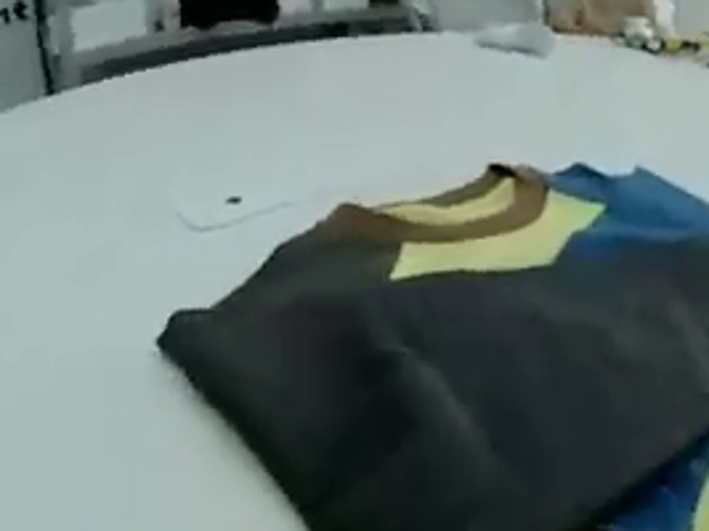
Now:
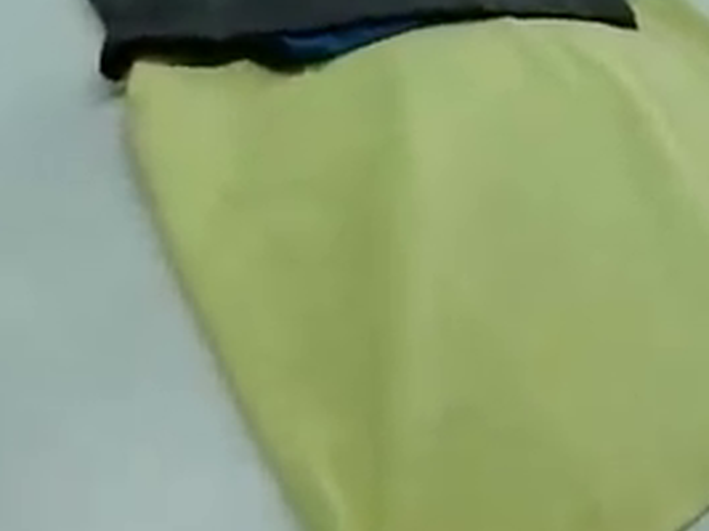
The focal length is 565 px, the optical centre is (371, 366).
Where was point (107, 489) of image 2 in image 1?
out of view
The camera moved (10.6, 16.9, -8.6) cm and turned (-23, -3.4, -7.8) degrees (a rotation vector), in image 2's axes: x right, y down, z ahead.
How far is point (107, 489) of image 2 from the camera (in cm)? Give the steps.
Match in image 1: out of view, so can't triangulate
Estimated depth: about 13.4 cm
